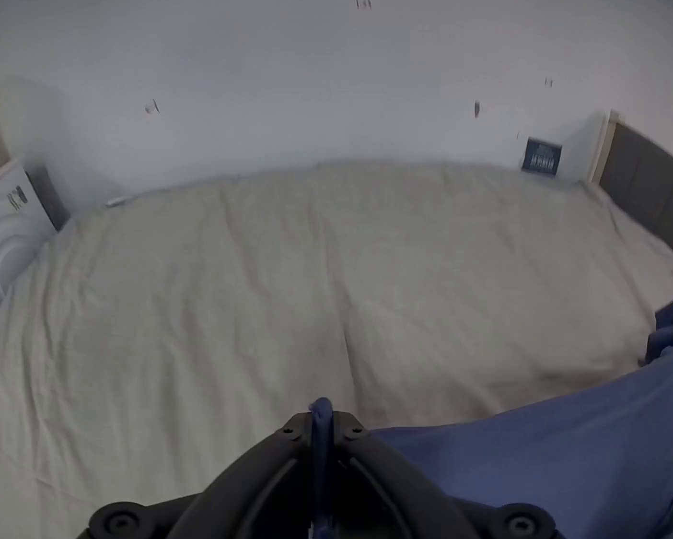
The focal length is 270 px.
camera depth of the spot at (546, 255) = 42 cm
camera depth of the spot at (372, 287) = 36 cm
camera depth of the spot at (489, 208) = 53 cm
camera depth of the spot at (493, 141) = 75 cm
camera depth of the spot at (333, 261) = 41 cm
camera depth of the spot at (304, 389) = 26 cm
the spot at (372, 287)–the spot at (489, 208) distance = 37 cm
